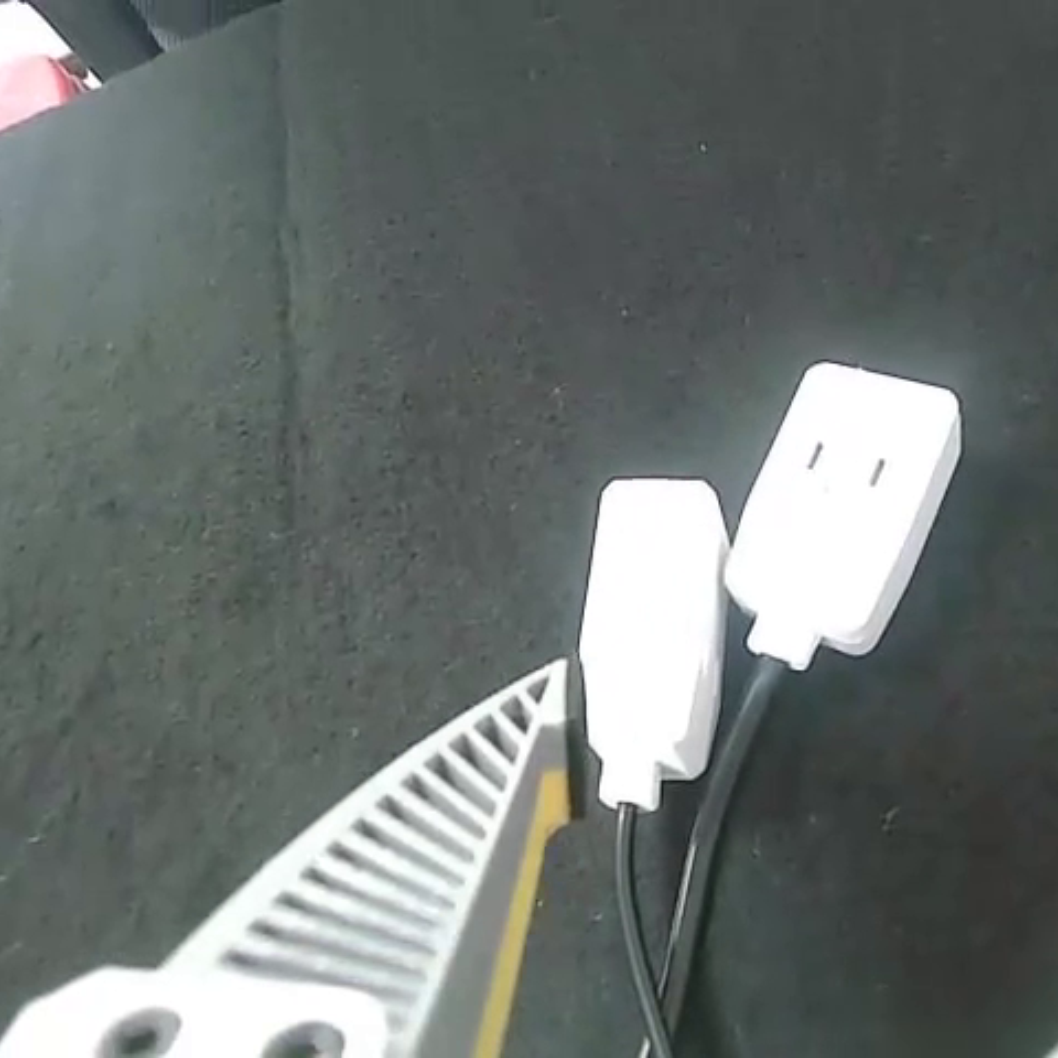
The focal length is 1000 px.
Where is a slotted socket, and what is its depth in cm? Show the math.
Pixel: (849, 501)
Edge pixels: (779, 660), (894, 378)
Span in pixels = sqrt((894 - 779)^2 + (660 - 378)^2) = 305 px
True span: about 5.8 cm
Distance = focal length * true span / span in pixels = 1000 * 5.8 / 305 = 19.0 cm
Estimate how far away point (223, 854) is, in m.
0.207
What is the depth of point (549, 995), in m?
0.176
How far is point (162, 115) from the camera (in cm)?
35.8
